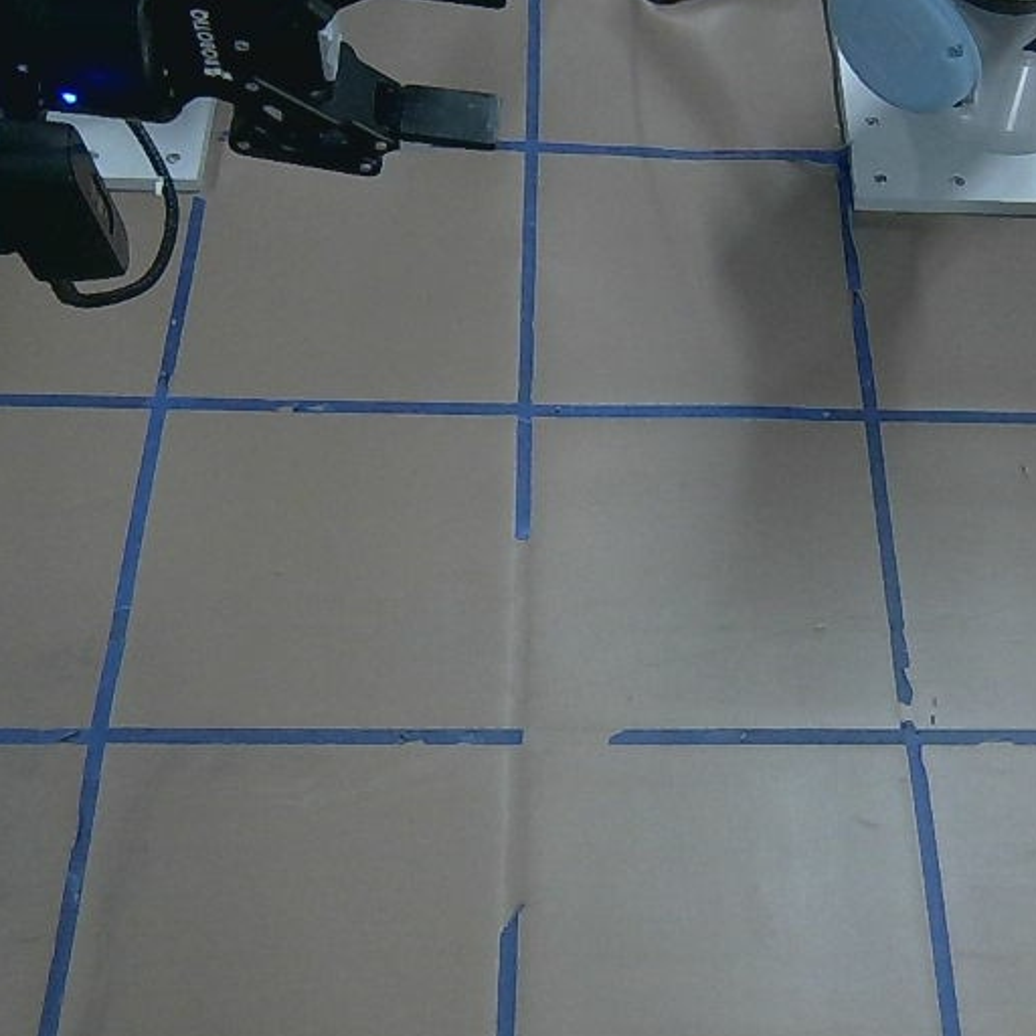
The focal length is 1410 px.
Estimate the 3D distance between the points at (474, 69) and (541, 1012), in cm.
72.9
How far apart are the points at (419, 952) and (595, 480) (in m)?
0.33
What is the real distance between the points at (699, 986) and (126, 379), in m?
0.55
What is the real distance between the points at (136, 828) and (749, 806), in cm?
35.6
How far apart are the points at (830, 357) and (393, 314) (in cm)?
31.2
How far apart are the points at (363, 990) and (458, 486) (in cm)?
32.9
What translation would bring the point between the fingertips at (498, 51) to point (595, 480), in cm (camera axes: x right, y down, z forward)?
2.3, 14.0, 43.9
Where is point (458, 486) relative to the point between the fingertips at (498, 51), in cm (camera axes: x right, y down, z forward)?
-6.8, 14.4, 43.4
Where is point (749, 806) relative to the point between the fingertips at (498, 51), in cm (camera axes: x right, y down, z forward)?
11.8, 33.7, 33.0
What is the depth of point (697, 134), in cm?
110.1
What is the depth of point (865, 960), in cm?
79.6
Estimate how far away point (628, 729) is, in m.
0.86
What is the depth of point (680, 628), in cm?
89.3
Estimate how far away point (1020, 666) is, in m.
0.89
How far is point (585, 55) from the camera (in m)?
1.15
